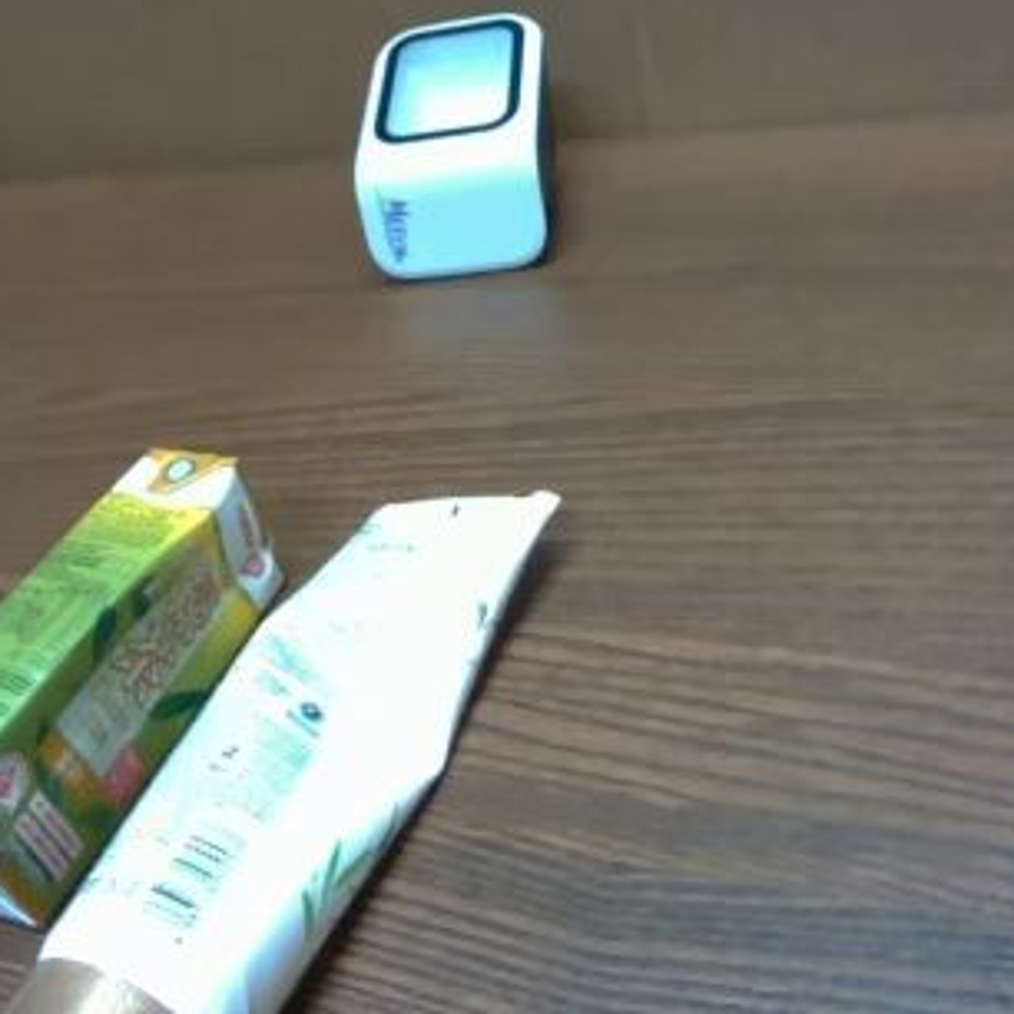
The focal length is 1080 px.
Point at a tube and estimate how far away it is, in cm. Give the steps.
Position in the image: (303, 767)
Edge pixels: (210, 703), (398, 833)
Apparent span = sqrt((398 - 210)**2 + (833 - 703)**2) = 229 px
True span ~ 5.9 cm
Distance = focal length * true span / apparent span = 1080 * 5.9 / 229 = 27.8 cm
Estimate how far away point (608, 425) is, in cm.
41.3
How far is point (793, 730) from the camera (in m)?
0.287
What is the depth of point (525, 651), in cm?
32.9
